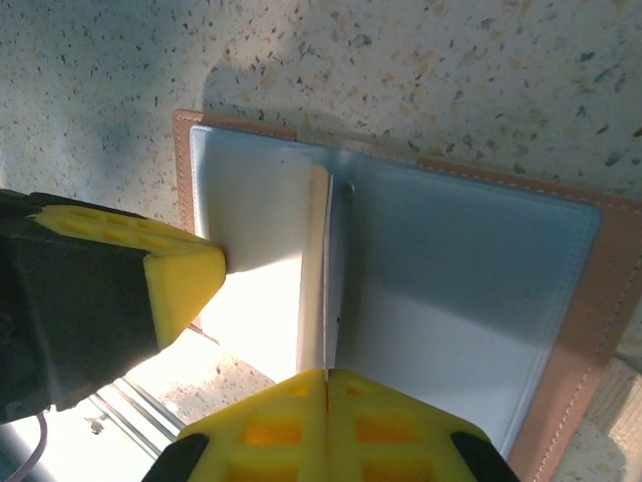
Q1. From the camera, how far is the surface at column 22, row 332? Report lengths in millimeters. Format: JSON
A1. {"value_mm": 115}

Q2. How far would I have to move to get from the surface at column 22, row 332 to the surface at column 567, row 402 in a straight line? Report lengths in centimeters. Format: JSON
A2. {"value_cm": 16}

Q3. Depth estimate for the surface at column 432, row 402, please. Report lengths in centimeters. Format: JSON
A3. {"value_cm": 13}

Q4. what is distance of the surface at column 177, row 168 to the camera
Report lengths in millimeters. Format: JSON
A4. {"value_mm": 173}

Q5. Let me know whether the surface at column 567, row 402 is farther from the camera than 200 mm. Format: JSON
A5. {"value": false}

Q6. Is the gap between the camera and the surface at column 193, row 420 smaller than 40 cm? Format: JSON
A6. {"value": true}

